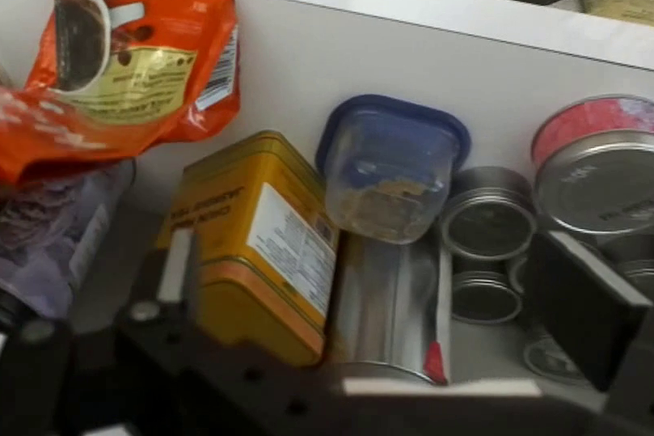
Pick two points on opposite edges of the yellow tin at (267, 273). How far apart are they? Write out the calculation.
Physical size ≈ 14.1 cm
Edge pixels: (208, 155), (312, 364)
Size in pixels = √((312 - 208)² + (364 - 155)²) = 233 px
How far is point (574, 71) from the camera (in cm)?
28.5
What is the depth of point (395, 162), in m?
0.30
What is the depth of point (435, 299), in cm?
32.7
